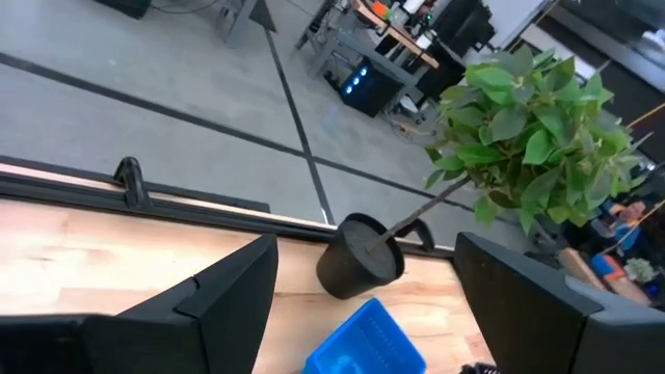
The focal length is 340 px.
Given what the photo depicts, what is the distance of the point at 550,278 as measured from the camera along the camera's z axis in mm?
72

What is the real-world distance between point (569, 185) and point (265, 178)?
1.815 m

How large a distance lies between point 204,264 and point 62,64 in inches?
72.29

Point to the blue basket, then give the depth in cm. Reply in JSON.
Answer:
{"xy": [363, 341], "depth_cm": 47.9}

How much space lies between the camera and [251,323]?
0.272 ft

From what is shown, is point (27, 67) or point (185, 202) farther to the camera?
point (27, 67)

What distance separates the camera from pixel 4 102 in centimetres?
133.4

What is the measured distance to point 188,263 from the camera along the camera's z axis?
41.0cm

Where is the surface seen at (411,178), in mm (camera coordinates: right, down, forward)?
(773, -123, 3428)

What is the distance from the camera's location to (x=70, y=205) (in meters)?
0.368

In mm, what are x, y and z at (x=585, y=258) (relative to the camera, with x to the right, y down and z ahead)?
(1372, 374, 1831)

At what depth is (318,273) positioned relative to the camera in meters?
0.526

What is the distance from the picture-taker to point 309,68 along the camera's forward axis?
3745mm

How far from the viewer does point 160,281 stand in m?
0.375

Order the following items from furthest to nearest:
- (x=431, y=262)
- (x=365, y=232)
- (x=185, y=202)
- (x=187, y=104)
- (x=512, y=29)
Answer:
(x=512, y=29) > (x=187, y=104) > (x=431, y=262) > (x=365, y=232) > (x=185, y=202)

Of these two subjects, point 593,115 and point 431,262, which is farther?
point 431,262

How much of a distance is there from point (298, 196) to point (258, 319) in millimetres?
2024

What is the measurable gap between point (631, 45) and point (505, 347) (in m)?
5.432
